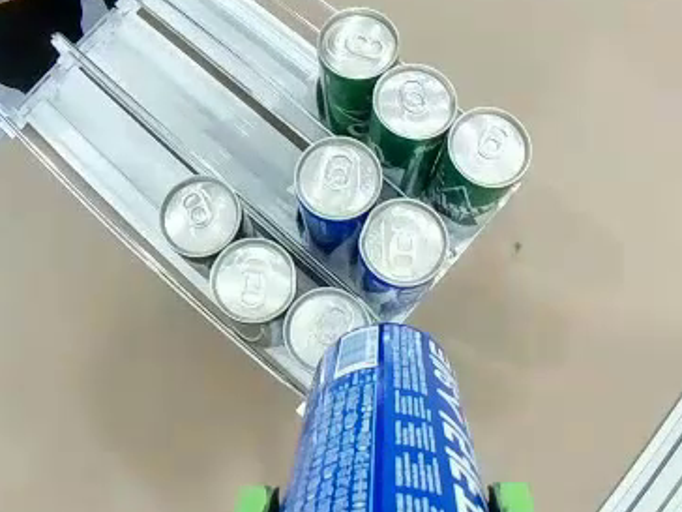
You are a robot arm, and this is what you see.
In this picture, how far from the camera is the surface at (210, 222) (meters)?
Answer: 0.409 m
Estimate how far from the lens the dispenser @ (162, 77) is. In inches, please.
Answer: 21.9 in
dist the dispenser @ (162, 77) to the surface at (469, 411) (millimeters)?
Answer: 377 mm
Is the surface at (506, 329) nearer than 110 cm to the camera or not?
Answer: Yes
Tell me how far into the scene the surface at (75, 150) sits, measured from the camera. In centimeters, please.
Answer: 54.3 cm
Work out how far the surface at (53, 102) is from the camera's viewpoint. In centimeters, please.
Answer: 55.3 cm
